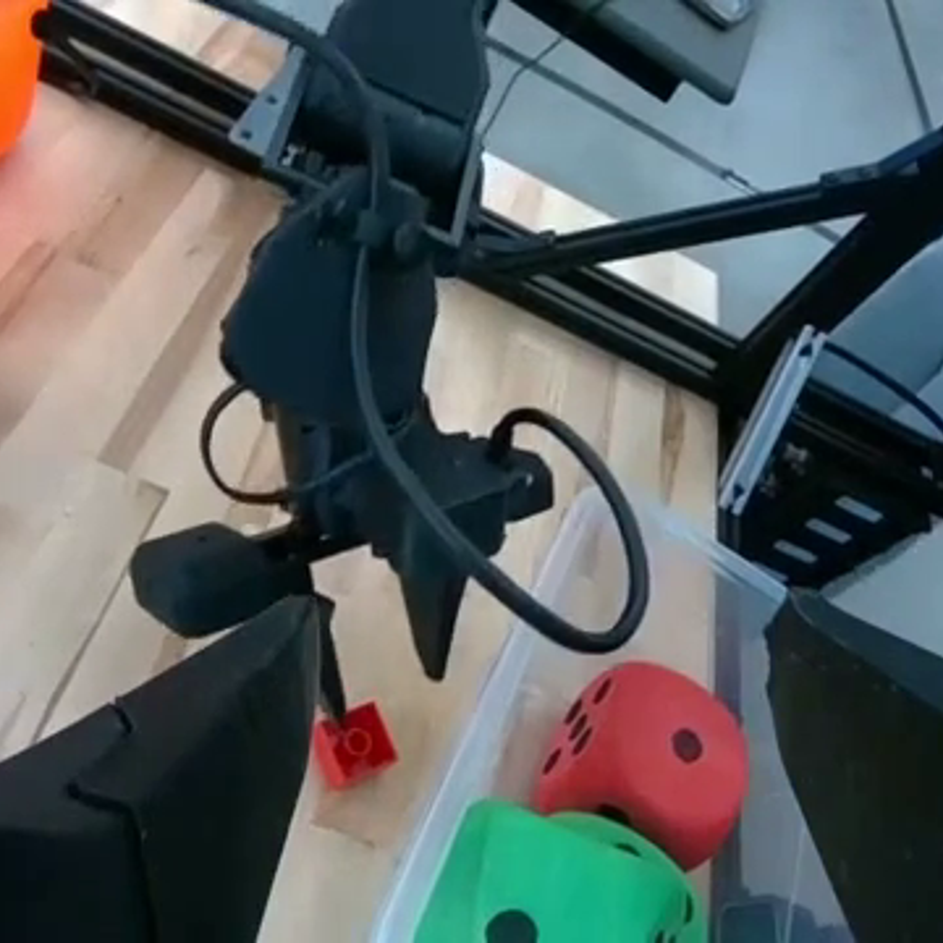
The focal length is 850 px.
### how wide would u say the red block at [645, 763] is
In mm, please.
95 mm

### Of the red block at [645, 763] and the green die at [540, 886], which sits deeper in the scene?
The red block

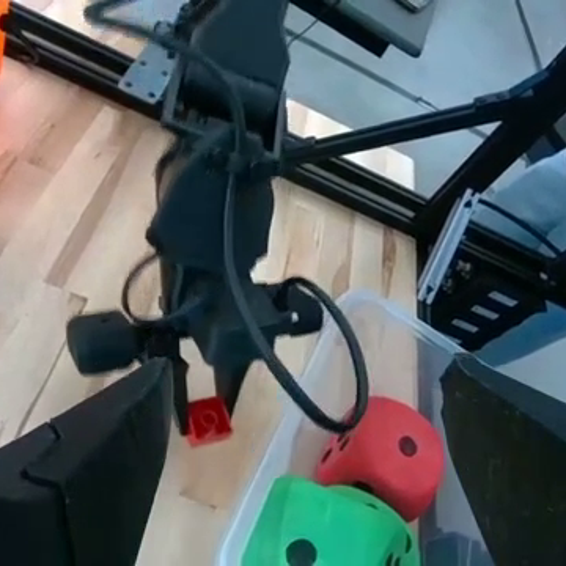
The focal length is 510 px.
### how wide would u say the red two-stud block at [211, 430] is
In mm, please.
31 mm

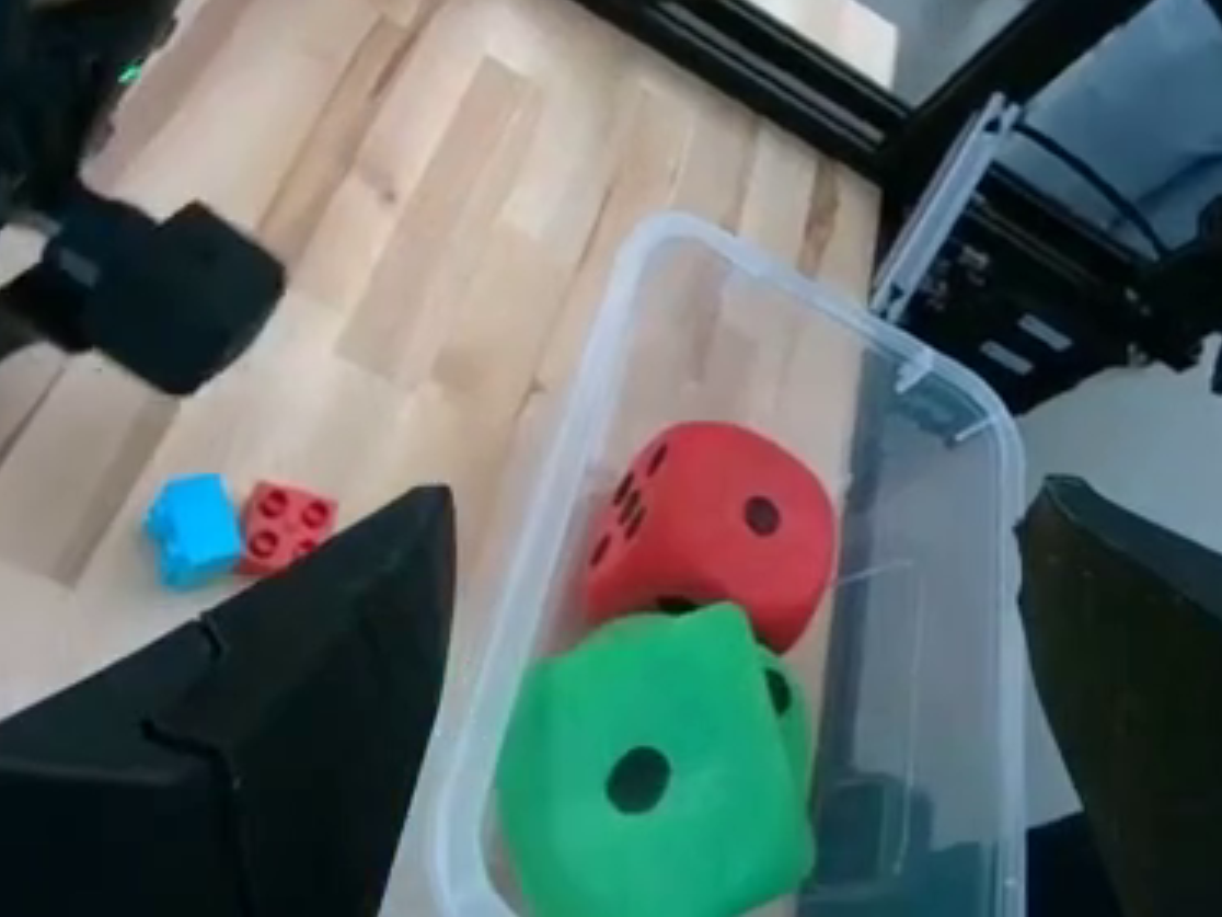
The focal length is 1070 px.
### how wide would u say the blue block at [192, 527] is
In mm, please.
27 mm

